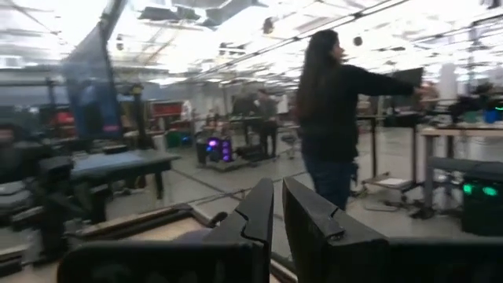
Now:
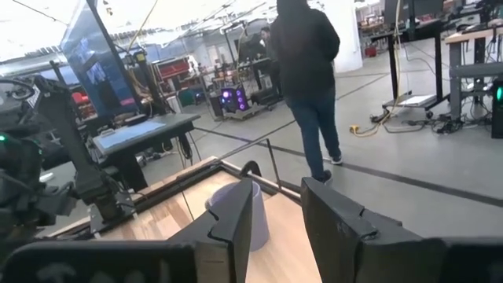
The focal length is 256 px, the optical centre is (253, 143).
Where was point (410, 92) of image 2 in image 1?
[388, 173]
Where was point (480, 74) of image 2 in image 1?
[451, 167]
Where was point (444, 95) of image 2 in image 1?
[418, 182]
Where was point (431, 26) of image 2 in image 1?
[410, 117]
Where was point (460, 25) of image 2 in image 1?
[433, 121]
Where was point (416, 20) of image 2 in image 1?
[396, 109]
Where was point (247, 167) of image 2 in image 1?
[218, 217]
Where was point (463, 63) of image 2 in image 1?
[435, 155]
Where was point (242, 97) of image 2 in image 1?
[227, 149]
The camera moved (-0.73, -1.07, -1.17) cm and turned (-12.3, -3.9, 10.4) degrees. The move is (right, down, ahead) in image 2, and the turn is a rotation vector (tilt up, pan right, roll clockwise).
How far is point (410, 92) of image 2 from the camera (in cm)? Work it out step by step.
Same point in image 1: (388, 173)
Lens distortion: small
With the camera's turn undone = (388, 173) rotated by (12.3, 3.9, -10.4) degrees = (411, 90)
Shift in y = 90 − 92 = -2 px, too small to triangulate
Estimated depth ≈ 313.2 cm
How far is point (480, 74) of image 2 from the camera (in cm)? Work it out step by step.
Same point in image 1: (451, 167)
Lens distortion: small
With the camera's turn undone = (451, 167) rotated by (12.3, 3.9, -10.4) degrees = (481, 71)
Shift in y = 71 − 74 = -3 px, too small to triangulate
Estimated depth ≈ 209.1 cm
